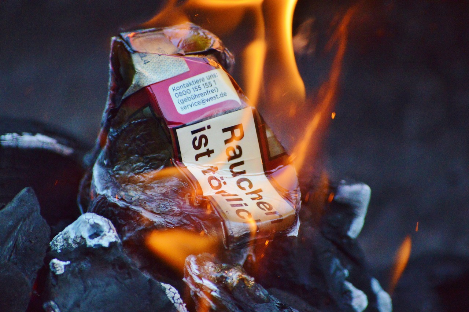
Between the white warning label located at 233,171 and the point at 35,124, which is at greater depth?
The point at 35,124
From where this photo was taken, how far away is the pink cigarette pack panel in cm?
Approx. 18.6 cm
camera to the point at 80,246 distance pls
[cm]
Approx. 16.9 cm
